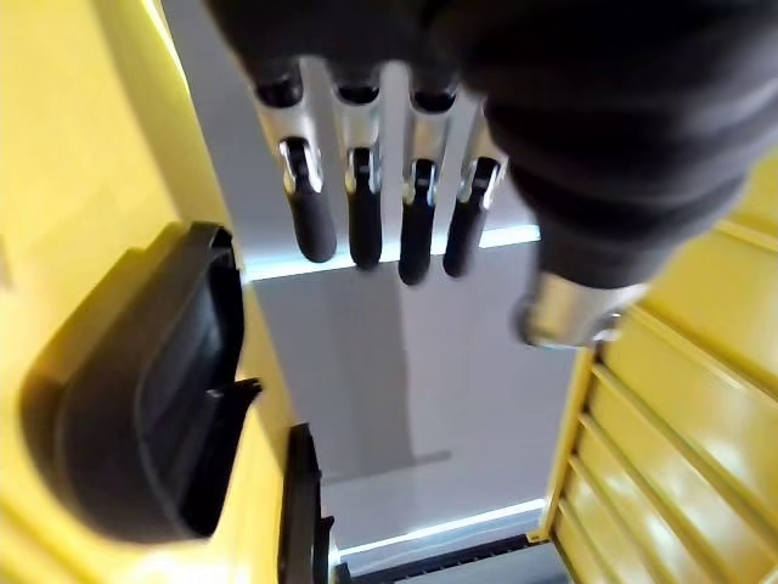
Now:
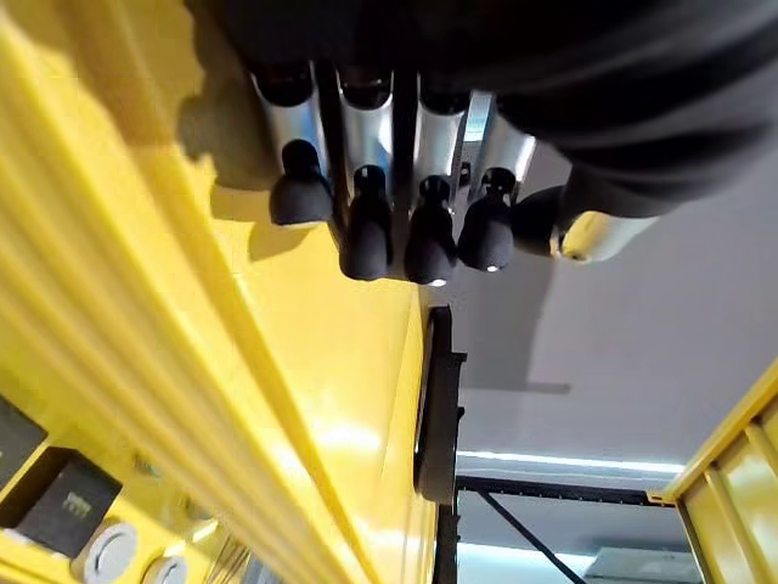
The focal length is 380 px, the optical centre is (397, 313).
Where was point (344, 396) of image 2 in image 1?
out of view
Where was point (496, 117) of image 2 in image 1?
on the gripper
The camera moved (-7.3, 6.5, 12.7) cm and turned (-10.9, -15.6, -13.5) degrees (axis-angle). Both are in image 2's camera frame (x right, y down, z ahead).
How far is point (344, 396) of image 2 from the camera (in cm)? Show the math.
In image 1: out of view, so can't triangulate
Depth by eye ≈ 15.2 cm
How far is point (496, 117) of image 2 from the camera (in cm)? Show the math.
In image 1: it moves with the camera, so can't triangulate
Depth by eye ≈ 8.4 cm
